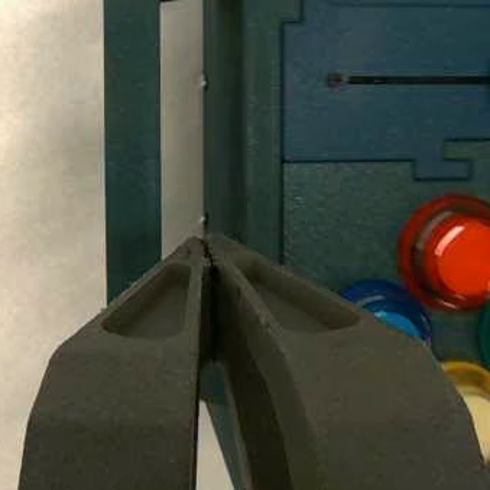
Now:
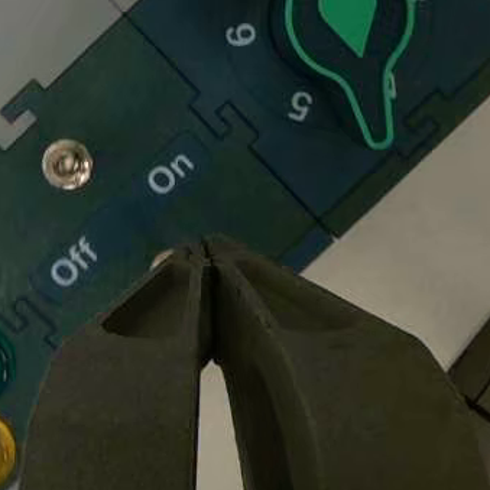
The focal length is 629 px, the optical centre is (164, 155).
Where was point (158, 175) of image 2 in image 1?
out of view
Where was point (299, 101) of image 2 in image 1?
out of view
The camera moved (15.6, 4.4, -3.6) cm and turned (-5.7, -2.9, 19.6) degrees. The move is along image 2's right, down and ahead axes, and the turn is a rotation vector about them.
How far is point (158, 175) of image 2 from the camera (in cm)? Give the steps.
Match in image 1: out of view, so can't triangulate
Depth by eye ≈ 22.0 cm
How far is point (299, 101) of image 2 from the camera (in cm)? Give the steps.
Match in image 1: out of view, so can't triangulate
Depth by eye ≈ 22.0 cm
